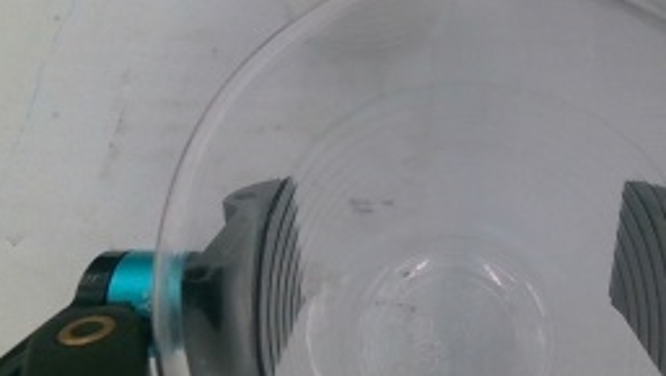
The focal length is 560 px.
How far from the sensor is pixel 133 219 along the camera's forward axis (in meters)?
0.214

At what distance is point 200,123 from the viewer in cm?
21.8

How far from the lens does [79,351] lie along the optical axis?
0.071 metres

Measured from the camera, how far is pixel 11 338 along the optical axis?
0.661 ft

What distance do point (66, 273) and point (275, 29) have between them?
123 millimetres

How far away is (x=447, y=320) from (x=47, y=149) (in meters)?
0.178

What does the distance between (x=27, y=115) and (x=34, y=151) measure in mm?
18

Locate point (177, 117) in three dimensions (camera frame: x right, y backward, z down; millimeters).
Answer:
(-59, -231, -27)

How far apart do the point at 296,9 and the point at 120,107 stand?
8.0 centimetres

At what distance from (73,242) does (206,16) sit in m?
0.107

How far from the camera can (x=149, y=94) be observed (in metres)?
0.237

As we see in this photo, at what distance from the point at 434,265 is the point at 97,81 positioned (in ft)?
0.577

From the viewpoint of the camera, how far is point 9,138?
237 millimetres

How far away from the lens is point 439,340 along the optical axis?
0.122 meters

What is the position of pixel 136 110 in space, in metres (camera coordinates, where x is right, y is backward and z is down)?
(-0.076, -0.235, -0.030)

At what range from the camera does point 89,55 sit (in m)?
0.250

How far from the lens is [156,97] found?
0.236 m

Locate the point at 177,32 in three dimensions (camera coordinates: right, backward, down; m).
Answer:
(-0.064, -0.249, -0.065)
